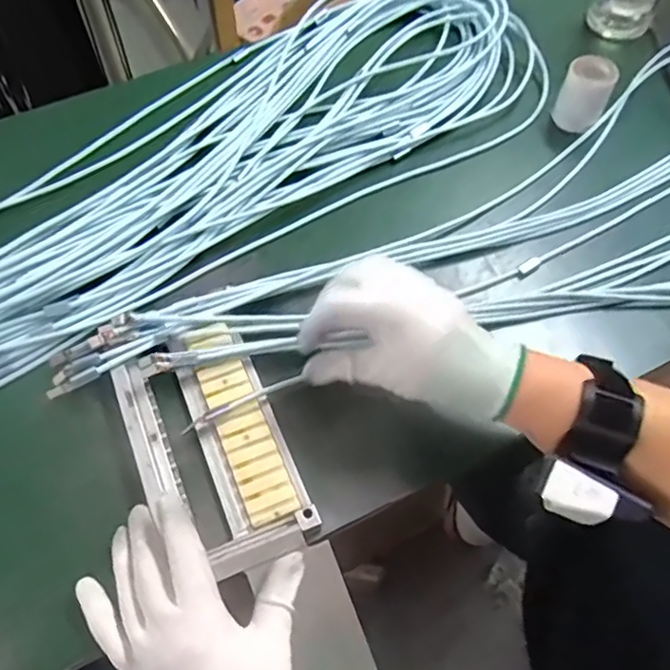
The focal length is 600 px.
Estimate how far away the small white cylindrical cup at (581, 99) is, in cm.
55.7
